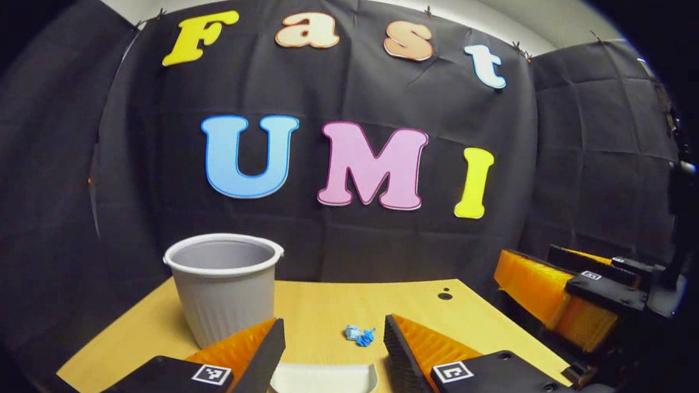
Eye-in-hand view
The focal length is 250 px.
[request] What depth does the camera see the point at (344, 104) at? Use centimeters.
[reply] 78 centimeters
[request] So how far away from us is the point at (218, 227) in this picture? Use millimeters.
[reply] 772 millimeters
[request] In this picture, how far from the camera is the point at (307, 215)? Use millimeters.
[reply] 811 millimeters
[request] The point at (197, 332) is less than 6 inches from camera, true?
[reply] Nope
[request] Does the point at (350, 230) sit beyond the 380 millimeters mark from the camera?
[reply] Yep
